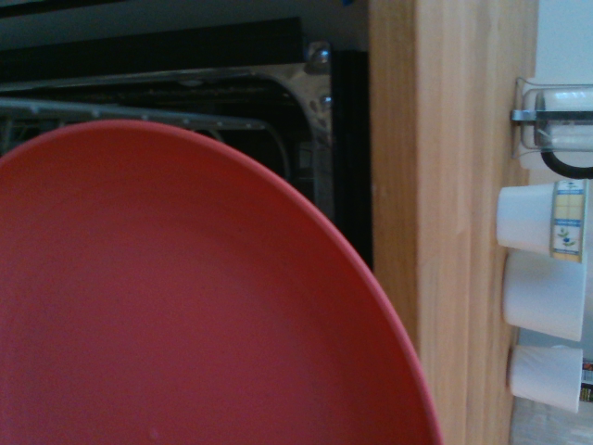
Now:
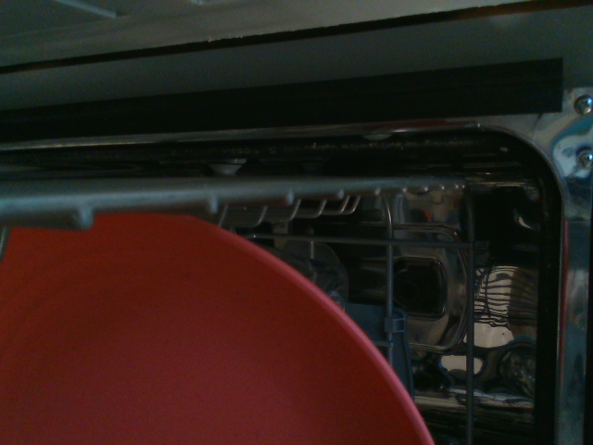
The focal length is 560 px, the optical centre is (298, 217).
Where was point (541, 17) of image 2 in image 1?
out of view
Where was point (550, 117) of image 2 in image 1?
[300, 66]
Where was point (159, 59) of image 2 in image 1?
[17, 17]
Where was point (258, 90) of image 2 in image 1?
[98, 43]
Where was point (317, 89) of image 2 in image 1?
[139, 42]
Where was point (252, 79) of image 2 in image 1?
[91, 33]
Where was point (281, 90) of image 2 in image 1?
[114, 43]
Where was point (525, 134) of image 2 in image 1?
[283, 81]
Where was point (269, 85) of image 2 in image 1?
[105, 39]
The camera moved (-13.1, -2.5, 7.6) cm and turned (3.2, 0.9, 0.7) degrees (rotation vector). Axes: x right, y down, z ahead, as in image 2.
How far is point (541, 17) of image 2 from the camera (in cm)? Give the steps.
Same point in image 1: out of view, so can't triangulate
Depth by eye ≈ 25.9 cm
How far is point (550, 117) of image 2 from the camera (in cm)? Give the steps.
Same point in image 1: (300, 66)
Lens distortion: small
With the camera's turn undone = (300, 66) rotated by (-3.2, -0.9, -0.7) degrees = (290, 99)
Disparity in x = 290 − 550 = -260 px
Pixels from centre = 290 − 298 = -8 px
Depth = (focal length × move right − pixels from centre × move ahead) / disparity = (560 × (-13.1) − (-8) × 7.6) / (-260) = (-7336 − (-60.8)) / (-260) = -7275.2 / (-260) = 28.0 cm
